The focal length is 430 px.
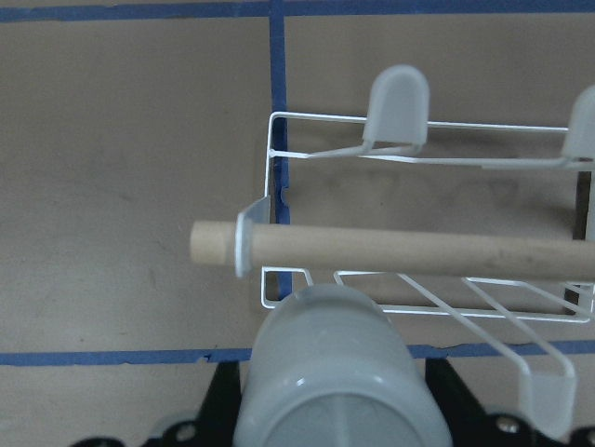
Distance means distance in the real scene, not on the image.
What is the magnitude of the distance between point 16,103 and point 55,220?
0.08 meters

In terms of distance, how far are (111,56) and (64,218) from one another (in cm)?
11.6

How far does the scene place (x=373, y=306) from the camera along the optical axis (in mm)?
168

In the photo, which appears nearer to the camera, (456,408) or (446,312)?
(456,408)

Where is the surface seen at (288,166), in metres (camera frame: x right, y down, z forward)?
(-0.007, -0.039, 0.296)

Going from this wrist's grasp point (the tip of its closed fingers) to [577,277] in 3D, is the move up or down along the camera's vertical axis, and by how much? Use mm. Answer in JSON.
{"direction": "up", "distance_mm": 41}

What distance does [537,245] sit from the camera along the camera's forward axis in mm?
129

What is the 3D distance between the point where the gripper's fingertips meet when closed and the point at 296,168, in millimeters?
167

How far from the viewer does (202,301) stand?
30.6 cm

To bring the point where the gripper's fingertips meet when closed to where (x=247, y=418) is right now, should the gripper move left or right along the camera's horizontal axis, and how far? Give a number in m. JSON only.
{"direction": "left", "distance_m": 0.026}

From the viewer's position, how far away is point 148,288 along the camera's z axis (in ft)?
1.00

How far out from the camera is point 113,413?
31.2cm

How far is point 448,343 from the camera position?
1.016ft

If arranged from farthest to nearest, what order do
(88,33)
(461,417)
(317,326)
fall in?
1. (88,33)
2. (317,326)
3. (461,417)

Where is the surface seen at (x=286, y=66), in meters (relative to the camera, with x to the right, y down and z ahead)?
(-0.009, -0.106, 0.293)

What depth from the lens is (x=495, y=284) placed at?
305 millimetres

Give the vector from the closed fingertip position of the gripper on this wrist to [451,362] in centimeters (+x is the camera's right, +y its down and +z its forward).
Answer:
(9.8, 4.2, 15.1)

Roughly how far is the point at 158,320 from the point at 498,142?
26.8cm

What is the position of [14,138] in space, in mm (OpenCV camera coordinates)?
(-196, -59, 296)

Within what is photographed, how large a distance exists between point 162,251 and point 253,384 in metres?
0.20

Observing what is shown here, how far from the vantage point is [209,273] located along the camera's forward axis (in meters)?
0.30

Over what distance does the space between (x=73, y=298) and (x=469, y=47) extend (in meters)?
0.32

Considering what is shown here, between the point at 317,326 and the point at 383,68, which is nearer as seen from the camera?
the point at 317,326

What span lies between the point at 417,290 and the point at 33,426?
0.968 ft

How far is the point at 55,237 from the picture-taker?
302mm

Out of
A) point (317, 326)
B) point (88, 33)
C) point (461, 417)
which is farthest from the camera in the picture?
point (88, 33)

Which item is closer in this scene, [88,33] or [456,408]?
[456,408]
